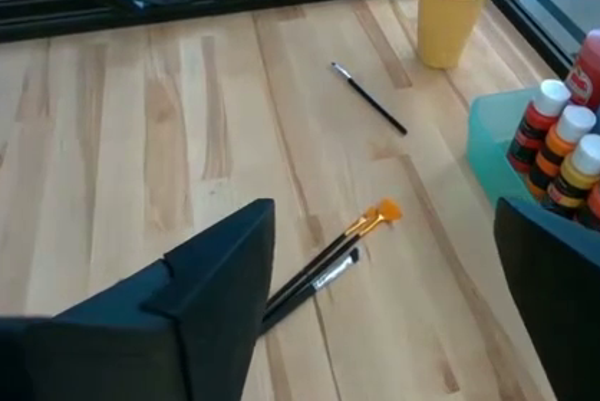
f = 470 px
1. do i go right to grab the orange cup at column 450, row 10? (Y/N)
Y
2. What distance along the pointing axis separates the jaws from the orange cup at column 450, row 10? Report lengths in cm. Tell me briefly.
43.6cm from the fingertips.
